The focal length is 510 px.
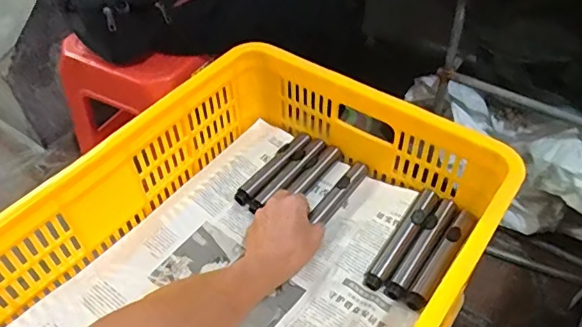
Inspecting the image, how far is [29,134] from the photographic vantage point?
56.63 inches

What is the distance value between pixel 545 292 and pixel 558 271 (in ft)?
0.211

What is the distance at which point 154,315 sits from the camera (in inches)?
14.18

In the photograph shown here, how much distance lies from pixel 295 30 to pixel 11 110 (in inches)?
32.91

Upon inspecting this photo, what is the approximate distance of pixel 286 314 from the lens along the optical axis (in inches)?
23.39

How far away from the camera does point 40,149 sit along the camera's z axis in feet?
4.476

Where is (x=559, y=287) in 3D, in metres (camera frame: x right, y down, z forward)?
(0.596, 0.277, 1.127)

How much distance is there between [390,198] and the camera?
0.702 metres

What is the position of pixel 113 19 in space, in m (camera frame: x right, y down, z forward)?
(-0.303, -0.246, 0.865)

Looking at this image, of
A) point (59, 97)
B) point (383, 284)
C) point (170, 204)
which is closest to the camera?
point (383, 284)

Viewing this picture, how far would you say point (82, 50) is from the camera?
3.317ft

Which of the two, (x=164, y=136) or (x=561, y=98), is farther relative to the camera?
(x=561, y=98)

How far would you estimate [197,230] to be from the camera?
2.220 ft

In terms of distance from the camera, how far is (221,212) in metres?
0.698

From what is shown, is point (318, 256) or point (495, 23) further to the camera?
point (495, 23)

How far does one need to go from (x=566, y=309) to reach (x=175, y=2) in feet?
3.290

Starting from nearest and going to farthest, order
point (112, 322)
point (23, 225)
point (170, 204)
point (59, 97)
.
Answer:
point (112, 322)
point (23, 225)
point (170, 204)
point (59, 97)

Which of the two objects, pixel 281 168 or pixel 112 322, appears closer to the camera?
pixel 112 322

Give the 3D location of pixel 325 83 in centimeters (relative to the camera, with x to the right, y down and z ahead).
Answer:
(4.8, -11.2, 70.6)

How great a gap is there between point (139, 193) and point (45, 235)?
13.1 centimetres

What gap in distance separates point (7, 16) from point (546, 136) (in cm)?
136.0

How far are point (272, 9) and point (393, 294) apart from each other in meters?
0.745

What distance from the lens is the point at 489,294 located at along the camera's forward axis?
1.126m
